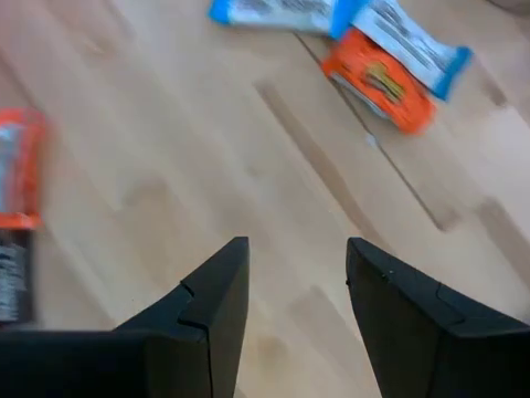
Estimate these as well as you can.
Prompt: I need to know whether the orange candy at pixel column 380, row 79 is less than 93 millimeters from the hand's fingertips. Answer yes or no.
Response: No.

